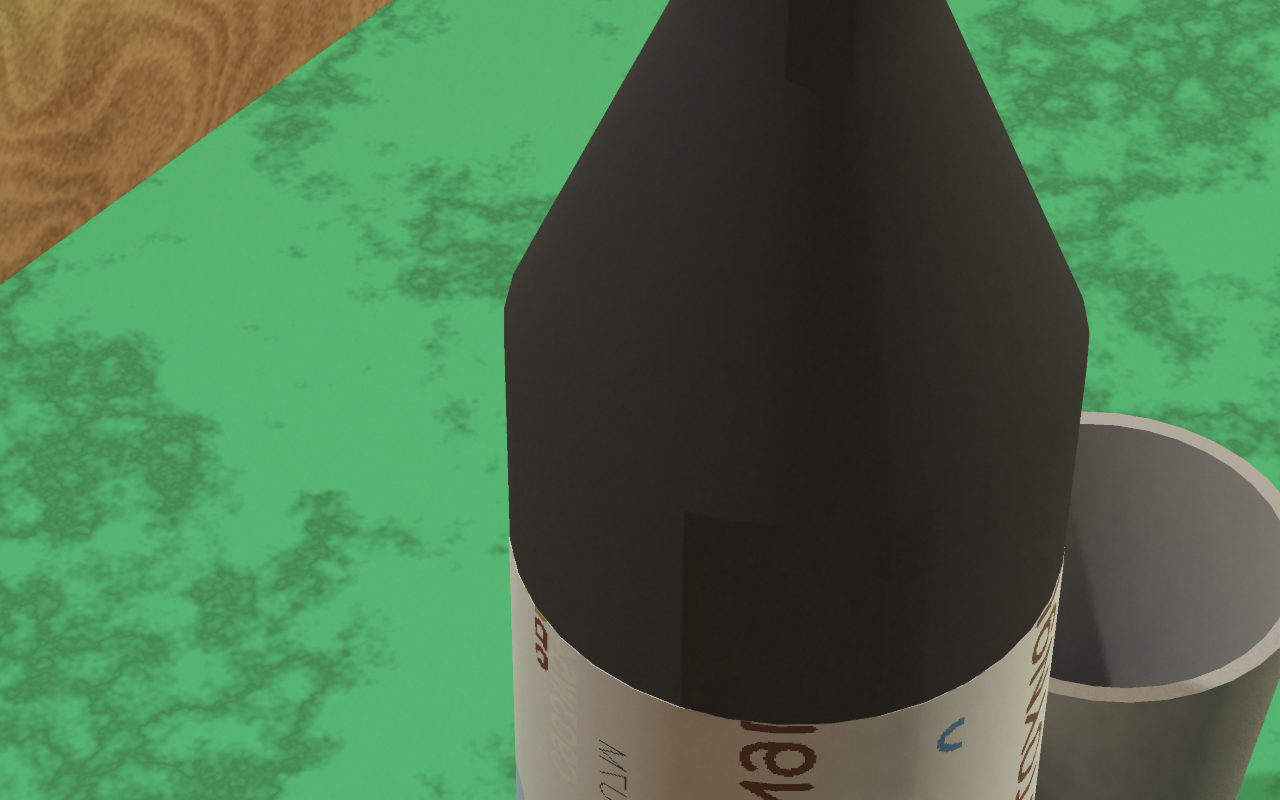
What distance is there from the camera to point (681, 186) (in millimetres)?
416

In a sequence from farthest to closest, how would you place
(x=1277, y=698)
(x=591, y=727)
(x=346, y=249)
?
1. (x=346, y=249)
2. (x=1277, y=698)
3. (x=591, y=727)

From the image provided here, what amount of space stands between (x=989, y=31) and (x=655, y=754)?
0.38 m

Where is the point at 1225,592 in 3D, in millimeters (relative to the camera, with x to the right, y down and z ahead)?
(98, 32, 584)

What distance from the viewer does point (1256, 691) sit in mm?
547

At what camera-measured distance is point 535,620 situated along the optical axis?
0.47 metres

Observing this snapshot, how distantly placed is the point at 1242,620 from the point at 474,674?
154mm

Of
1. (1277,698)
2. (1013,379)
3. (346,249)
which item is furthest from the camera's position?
(346,249)

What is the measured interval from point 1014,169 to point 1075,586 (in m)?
0.18

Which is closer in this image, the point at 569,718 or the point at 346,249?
the point at 569,718

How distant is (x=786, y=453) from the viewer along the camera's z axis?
0.42 metres

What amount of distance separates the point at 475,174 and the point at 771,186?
1.193 ft

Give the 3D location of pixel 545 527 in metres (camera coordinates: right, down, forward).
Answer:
(-0.012, 0.016, 0.450)

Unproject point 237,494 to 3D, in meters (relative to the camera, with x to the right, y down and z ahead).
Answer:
(-0.080, 0.019, 0.695)

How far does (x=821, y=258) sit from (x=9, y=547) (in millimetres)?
310

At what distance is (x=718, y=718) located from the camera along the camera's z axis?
0.45 metres

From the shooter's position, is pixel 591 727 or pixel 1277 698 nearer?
pixel 591 727

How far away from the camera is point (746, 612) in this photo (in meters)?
0.44

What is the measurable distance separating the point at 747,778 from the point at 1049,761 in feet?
0.34

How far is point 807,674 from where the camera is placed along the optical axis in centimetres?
44.2

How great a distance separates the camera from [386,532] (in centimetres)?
68.7

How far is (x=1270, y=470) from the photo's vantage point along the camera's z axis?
0.70m

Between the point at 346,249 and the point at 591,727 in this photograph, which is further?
the point at 346,249
